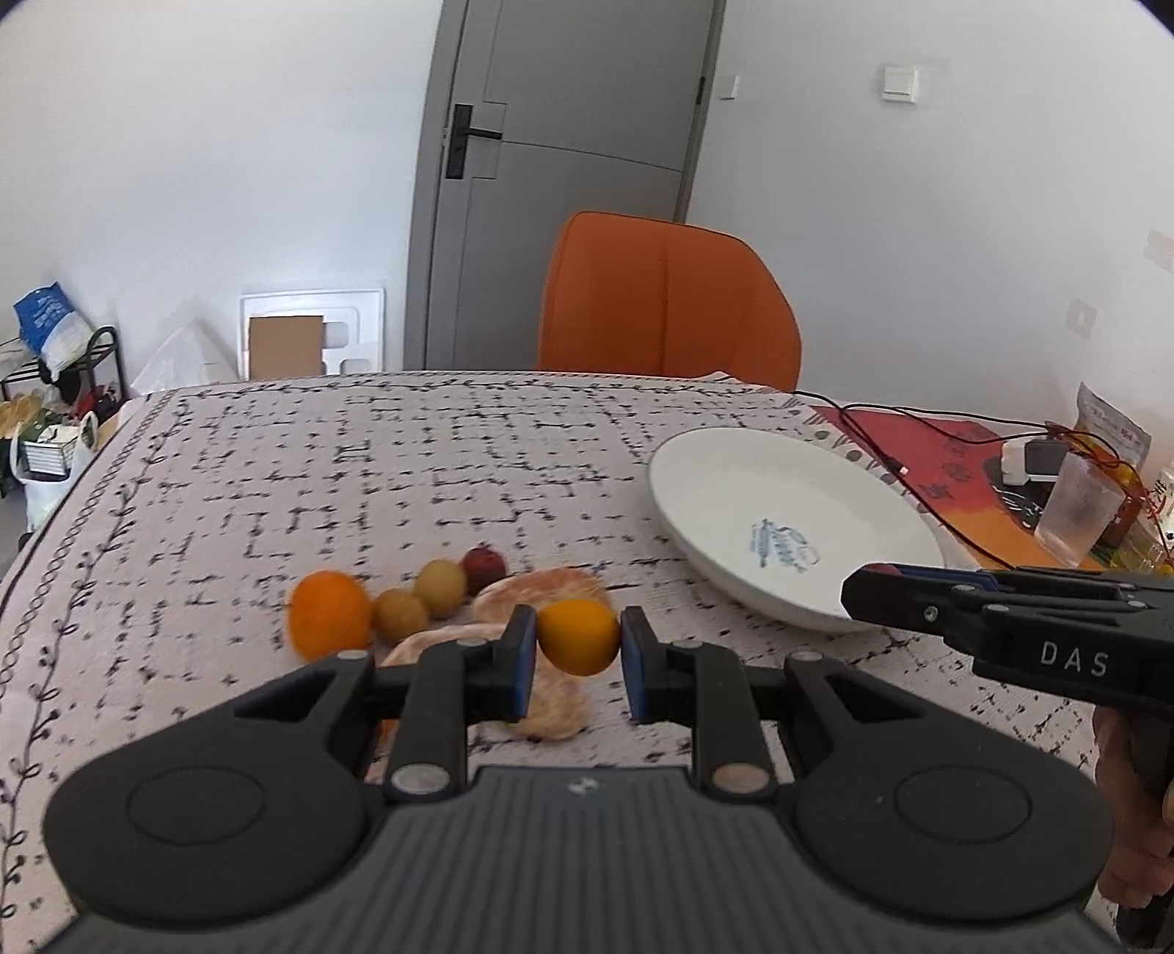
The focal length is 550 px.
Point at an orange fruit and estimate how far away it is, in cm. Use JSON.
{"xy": [578, 635], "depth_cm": 13.9}
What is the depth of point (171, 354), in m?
1.208
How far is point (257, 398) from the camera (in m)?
0.414
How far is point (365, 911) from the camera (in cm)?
3.6
